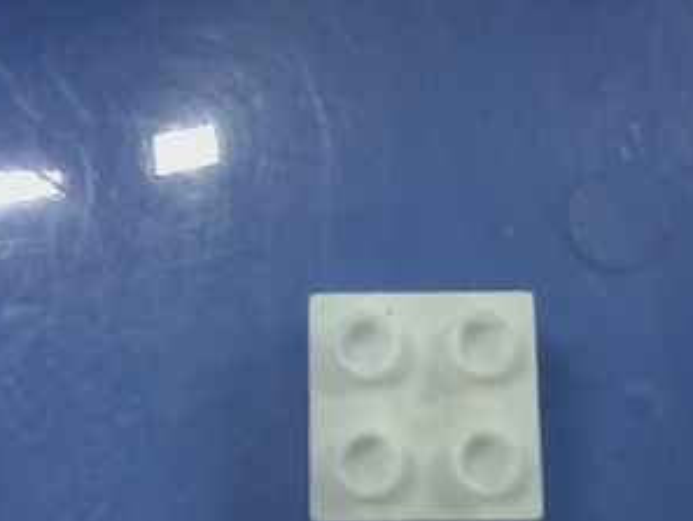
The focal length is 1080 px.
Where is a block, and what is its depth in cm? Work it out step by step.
Position in the image: (425, 433)
Opposite edges: (311, 407), (537, 407)
Apparent size = 537 - 311 = 226 px
Physical size ≈ 3.1 cm
Distance = focal length × physical size / apparent size = 1080 × 3.1 / 226 = 14.8 cm
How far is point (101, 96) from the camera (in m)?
0.176
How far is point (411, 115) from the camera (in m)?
0.175
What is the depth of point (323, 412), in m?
0.146
